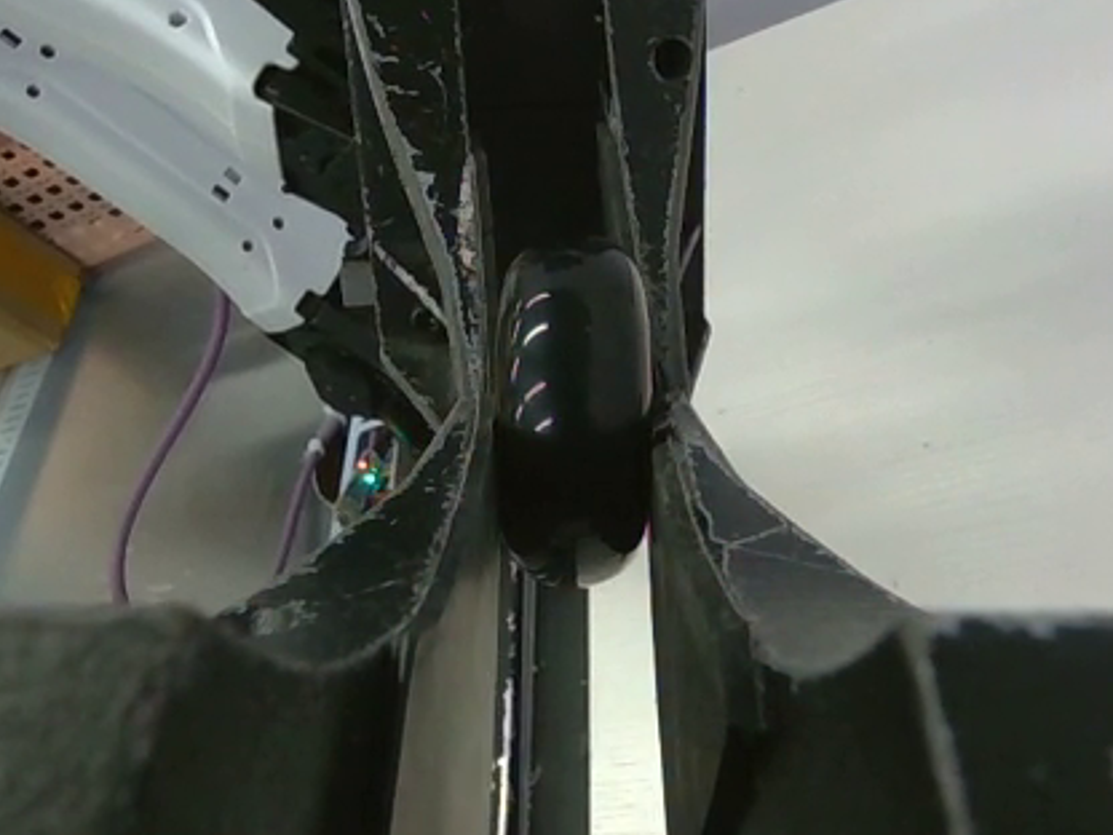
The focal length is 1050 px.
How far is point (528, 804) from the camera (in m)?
0.468
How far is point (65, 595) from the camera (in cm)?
68.8
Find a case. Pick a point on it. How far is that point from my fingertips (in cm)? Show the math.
Where the fingertips would meet: at (581, 418), depth ~ 14.9 cm
Case: at (573, 378), depth ~ 12.6 cm
Ahead = object depth - fingertip depth = 12.6 - 14.9 = -2.3 cm
Right of the fingertips ~ -0.1 cm
Down from the fingertips ~ -0.7 cm
Distance = sqrt(ahead**2 + right**2 + down**2) = sqrt((-2.3)**2 + (-0.1)**2 + (-0.7)**2) = 2.4 cm
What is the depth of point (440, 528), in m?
0.096
